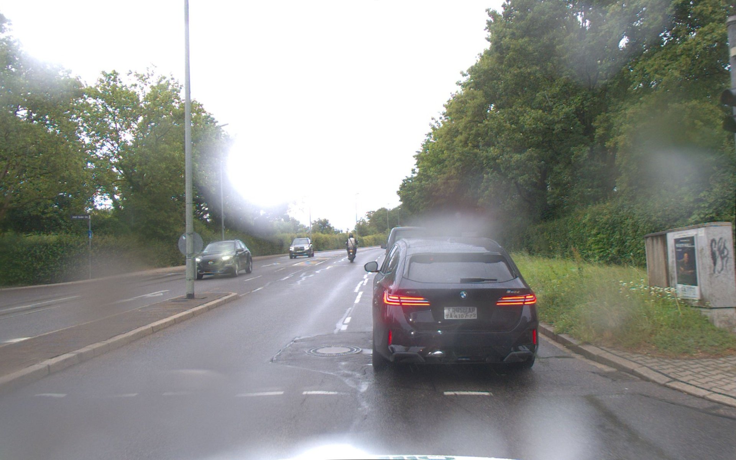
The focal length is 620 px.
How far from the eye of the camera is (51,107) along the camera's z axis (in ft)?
104

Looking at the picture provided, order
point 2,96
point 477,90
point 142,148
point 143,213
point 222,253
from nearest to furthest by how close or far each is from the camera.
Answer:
point 222,253 < point 477,90 < point 2,96 < point 143,213 < point 142,148

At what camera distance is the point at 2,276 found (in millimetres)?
32485

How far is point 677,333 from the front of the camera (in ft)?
25.6

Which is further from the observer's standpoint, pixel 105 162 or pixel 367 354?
pixel 105 162

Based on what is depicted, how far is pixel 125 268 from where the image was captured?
3586 centimetres

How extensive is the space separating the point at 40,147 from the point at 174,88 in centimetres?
1092

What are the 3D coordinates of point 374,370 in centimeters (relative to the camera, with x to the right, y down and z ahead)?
(0, 135, 608)

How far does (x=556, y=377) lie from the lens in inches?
239

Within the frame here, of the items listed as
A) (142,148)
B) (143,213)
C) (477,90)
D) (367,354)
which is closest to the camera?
(367,354)

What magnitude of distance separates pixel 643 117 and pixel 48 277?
30057 mm

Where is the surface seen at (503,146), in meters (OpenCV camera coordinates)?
(5.27, -3.09, 25.28)

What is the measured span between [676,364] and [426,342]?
9.51 ft

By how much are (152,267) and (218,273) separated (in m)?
13.8

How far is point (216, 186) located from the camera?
1985 inches

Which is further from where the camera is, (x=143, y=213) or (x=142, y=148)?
(x=142, y=148)

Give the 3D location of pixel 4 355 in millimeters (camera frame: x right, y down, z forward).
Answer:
(-4671, 1560, 7834)

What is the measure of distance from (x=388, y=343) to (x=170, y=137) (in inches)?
1517

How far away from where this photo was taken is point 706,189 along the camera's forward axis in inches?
599

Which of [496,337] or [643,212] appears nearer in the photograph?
[496,337]

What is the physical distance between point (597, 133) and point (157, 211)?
1138 inches

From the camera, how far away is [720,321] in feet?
27.8

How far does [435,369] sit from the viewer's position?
19.7ft
